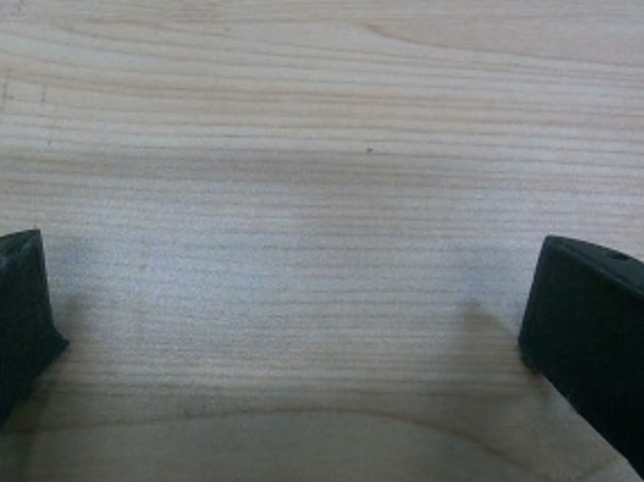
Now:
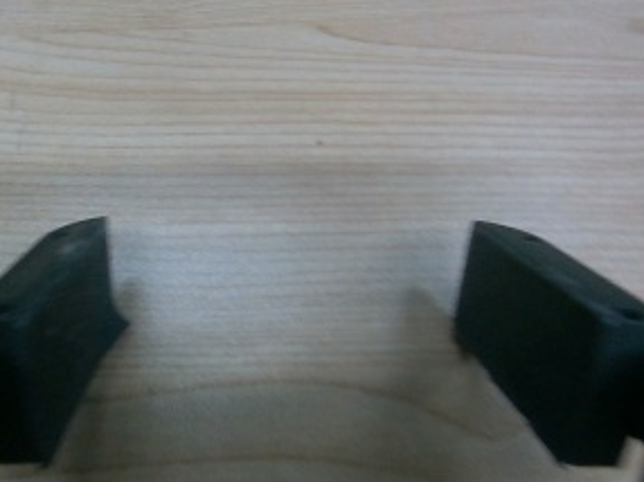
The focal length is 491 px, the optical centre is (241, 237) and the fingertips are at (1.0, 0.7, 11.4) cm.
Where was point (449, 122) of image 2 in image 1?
[509, 133]
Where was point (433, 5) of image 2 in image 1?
[491, 6]
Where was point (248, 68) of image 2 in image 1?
[293, 68]
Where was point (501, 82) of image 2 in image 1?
[564, 91]
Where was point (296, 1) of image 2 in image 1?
out of view
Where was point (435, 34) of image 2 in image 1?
[494, 38]
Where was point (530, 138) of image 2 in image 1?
[597, 153]
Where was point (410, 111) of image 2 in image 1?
[467, 119]
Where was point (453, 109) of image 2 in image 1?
[513, 118]
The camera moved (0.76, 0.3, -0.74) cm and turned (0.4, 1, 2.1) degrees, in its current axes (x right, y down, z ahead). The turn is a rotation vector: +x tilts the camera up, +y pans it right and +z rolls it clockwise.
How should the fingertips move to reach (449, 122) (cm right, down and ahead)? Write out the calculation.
Same point in image 1: (509, 133)
Lens distortion: small
Without the rotation = (509, 133) rotated by (-0.4, -1, -2.1) degrees = (494, 128)
Shift in x = 494 - 449 = 45 px
Pixels from centre = 494 - 241 = 253 px
Depth = (focal length * move right - pixels from centre * move ahead) / shift = (491 * 0.76 - 253 * (-0.74)) / 45 = (373.16 - (-187.22)) / 45 = 560.38 / 45 = 12.5 cm
Right of the camera = (x - centre x) * depth / focal length = (449 - 241) * 12.5 / 491 = 5.3 cm
Down from the camera = (y - centre y) * depth / focal length = (122 - 237) * 12.5 / 491 = -2.9 cm
Offset = (right, down, depth) - fingertips = (5.3, -2.9, 12.5) - (1.0, 0.7, 11.4) = (4.3, -3.6, 1.1) cm
Would closing now pinch that exact spot? no
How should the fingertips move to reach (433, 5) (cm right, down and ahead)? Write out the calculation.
Same point in image 1: (491, 6)
Lens distortion: small
Without the rotation = (491, 6) rotated by (-0.4, -1, -2.1) degrees = (471, 3)
Shift in x = 471 - 433 = 38 px
Pixels from centre = 471 - 241 = 230 px
Depth = (focal length * move right - pixels from centre * move ahead) / shift = (491 * 0.76 - 230 * (-0.74)) / 38 = (373.16 - (-170.2)) / 38 = 543.36 / 38 = 14.3 cm
Right of the camera = (x - centre x) * depth / focal length = (433 - 241) * 14.3 / 491 = 5.6 cm
Down from the camera = (y - centre y) * depth / focal length = (5 - 237) * 14.3 / 491 = -6.8 cm
Offset = (right, down, depth) - fingertips = (5.6, -6.8, 14.3) - (1.0, 0.7, 11.4) = (4.6, -7.5, 2.9) cm
Would closing now pinch that exact spot? no
